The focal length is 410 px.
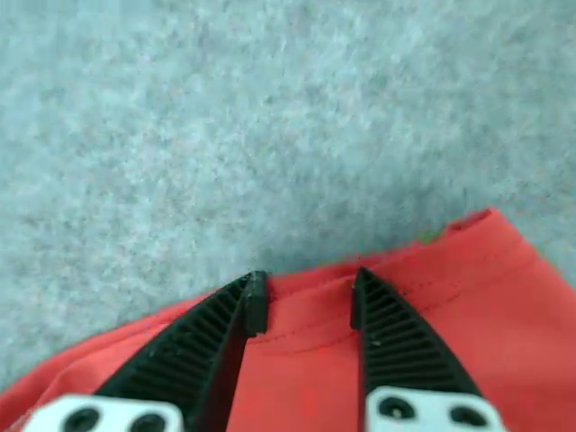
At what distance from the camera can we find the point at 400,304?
105 mm

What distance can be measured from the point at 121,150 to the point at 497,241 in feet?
0.358

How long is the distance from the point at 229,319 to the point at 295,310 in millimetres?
24

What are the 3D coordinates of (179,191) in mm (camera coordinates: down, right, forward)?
(-6, -28, 118)

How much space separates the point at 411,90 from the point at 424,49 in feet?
0.034

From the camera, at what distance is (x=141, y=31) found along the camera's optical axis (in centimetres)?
10.4

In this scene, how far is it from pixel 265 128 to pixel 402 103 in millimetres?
38

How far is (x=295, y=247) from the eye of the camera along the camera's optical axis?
4.89 inches

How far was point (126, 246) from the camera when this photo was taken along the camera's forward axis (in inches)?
4.84

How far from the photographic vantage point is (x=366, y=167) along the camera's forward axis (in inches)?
4.59

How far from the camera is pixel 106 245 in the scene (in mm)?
123

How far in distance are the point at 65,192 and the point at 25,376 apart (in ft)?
0.215

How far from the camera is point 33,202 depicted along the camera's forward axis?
11.8cm

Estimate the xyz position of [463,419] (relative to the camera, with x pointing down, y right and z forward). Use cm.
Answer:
(3.6, 3.2, 7.2)

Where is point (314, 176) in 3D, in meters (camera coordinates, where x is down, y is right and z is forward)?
(-0.010, 0.010, 0.117)

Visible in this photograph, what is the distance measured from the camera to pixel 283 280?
0.125 meters

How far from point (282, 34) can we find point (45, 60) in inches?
2.42

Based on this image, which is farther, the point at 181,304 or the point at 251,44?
the point at 181,304

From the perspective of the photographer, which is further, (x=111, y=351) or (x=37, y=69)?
(x=111, y=351)

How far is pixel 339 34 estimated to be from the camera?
0.346 ft

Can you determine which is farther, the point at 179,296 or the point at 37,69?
the point at 179,296
